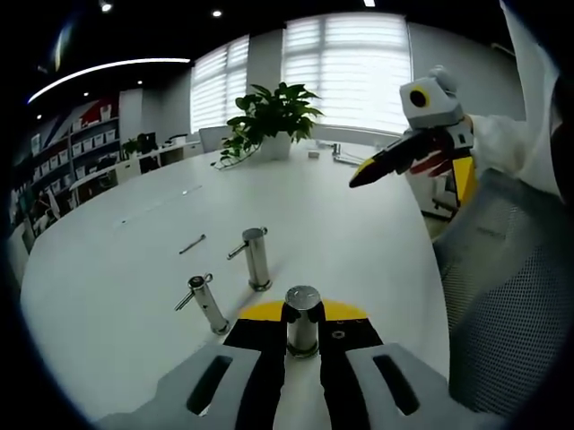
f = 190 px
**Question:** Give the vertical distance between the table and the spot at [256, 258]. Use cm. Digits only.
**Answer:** 4.3

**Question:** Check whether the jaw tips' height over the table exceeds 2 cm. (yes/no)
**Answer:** Yes.

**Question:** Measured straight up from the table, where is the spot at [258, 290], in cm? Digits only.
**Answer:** 0.0

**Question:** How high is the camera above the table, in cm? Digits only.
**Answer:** 15.6

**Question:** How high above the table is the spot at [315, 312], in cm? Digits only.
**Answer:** 6.3

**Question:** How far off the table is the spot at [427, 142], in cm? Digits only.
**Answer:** 15.6

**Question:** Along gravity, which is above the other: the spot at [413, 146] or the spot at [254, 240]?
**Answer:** spot at [413, 146]

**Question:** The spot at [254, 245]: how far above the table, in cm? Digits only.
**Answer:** 5.9

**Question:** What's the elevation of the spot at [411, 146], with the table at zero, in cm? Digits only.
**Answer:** 14.5

